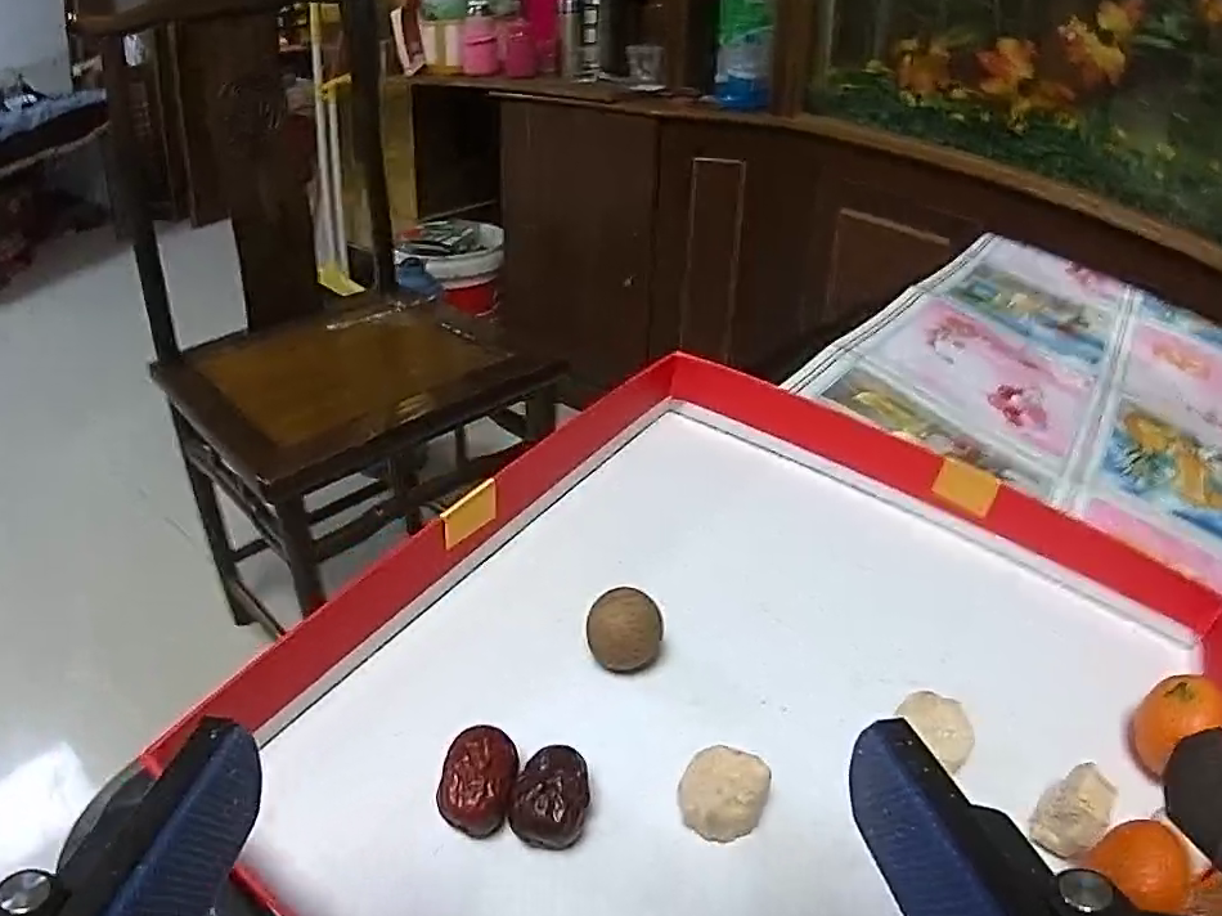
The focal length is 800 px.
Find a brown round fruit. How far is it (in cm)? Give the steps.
Location: (624, 629)
Edge pixels: (624, 587), (624, 672)
Apparent span = 672 - 587 = 85 px
Physical span ≈ 2.4 cm
Depth = focal length * physical span / apparent span = 800 * 2.4 / 85 = 22.6 cm
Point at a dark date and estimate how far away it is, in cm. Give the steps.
Location: (552, 791)
Edge pixels: (513, 788), (590, 804)
Apparent span = sqrt((590 - 513)^2 + (804 - 788)^2) = 79 px
Physical span ≈ 1.9 cm
Depth = focal length * physical span / apparent span = 800 * 1.9 / 79 = 19.2 cm
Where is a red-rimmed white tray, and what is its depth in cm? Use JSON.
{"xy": [823, 565], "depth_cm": 26.9}
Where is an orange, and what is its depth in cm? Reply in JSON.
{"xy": [1181, 704], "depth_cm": 18.4}
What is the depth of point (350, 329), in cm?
107.4
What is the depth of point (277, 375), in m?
0.965
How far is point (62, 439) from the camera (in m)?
1.776
